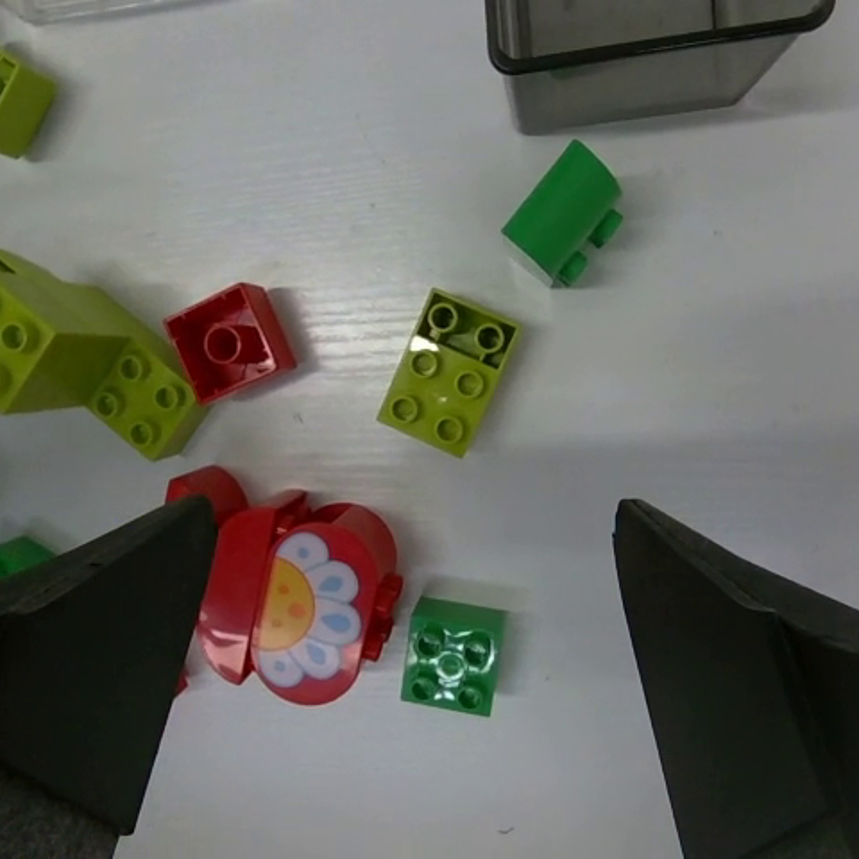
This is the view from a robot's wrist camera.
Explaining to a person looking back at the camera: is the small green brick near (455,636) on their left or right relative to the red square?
Left
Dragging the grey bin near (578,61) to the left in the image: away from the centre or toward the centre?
Toward the centre
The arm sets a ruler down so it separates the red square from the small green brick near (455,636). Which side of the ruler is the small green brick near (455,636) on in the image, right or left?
Right
